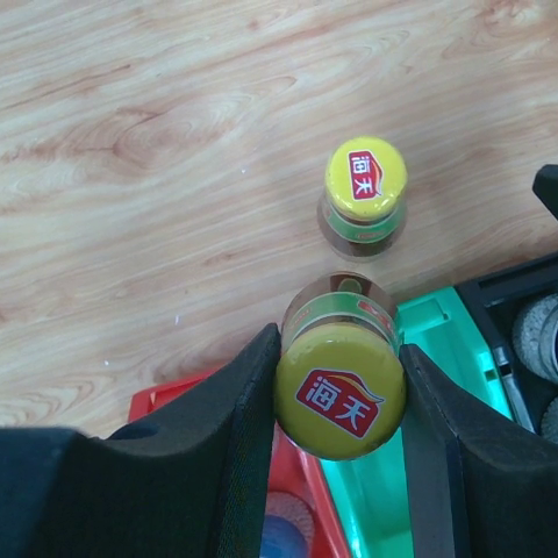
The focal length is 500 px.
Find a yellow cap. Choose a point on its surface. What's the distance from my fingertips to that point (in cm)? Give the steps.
Where the fingertips would meet: pixel (350, 346), depth: about 14.9 cm
Yellow cap: pixel (338, 372), depth: about 11.8 cm
Forward = object depth - fingertip depth = 11.8 - 14.9 = -3.1 cm
Right of the fingertips: about -0.3 cm
Down from the fingertips: about 0.2 cm
Total distance = sqrt(forward^2 + right^2 + down^2) = sqrt((-3.1)^2 + (-0.3)^2 + 0.2^2) = 3.1 cm
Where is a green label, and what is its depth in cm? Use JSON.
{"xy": [338, 302], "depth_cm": 14.5}
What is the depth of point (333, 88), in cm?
38.5
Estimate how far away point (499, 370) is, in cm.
30.5
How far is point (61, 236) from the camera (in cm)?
38.6
